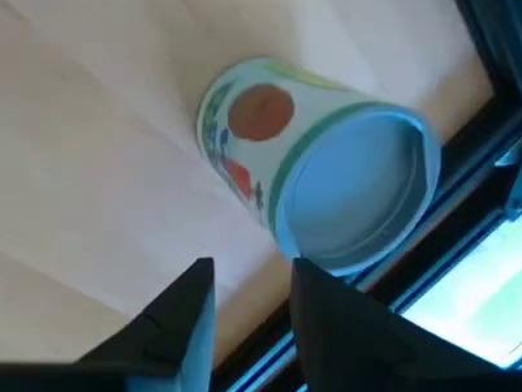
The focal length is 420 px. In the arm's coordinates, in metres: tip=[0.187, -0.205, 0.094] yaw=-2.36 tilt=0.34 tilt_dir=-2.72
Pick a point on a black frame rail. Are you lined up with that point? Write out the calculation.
Black frame rail: at (500, 98)
Going straight down, the gripper lands at: (158, 150)
Offset right in the image ~ 0.212 m
Offset up in the image ~ 0.012 m
Image right, in the arm's axes = (cos(yaw), sin(yaw)) = (cos(-2.36), sin(-2.36)) = (-0.710, -0.704)
Image up, in the arm's axes = (-sin(yaw), cos(yaw)) = (0.704, -0.710)
Move = offset right * image right + offset up * image up = 0.212 * (-0.710, -0.704) + 0.012 * (0.704, -0.710) = (-0.142, -0.158) m
Goal = tip + move = (0.187, -0.205) + (-0.142, -0.158) = (0.045, -0.363) m
Distance to move = sqrt((-0.142)**2 + (-0.158)**2) = 0.212 m
Lined up (within 0.02 m)? 0.212 >= 0.02, so no
